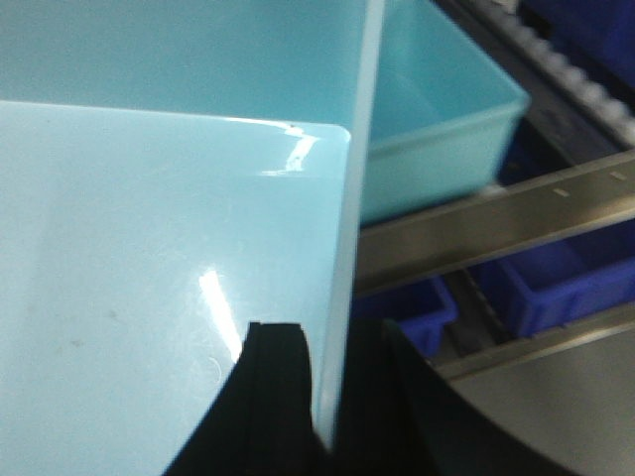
Query: For the log: distance between the spot at (297, 432) and the steel rail near (495, 228)? (in cm) A rough figure will do. Leave out the unit.
Result: 45
Query: For the log: distance between the spot at (167, 283) and the spot at (327, 61)? (in cm) A rough figure will do. Leave out the unit.
Result: 12
Query: For the log: distance between the spot at (252, 457) and the spot at (101, 209)? (in cm) A rough figure will do. Leave out the unit.
Result: 17
Query: For the log: distance between the spot at (46, 19) and the spot at (438, 446)? (in cm) A rough figure will do. Leave out the unit.
Result: 24
Query: Tell me which of the spot at (438, 446) and the spot at (327, 61) sits nearer to the lens.
Result: spot at (438, 446)
Query: Please tell me the depth of the spot at (167, 283) as seen from the camera. (in cm) A rough figure will do. Leave out the unit.
Result: 20
Query: Depth to the steel rail near (495, 228), please. (in cm) A rough figure will do. Leave out the unit.
Result: 48
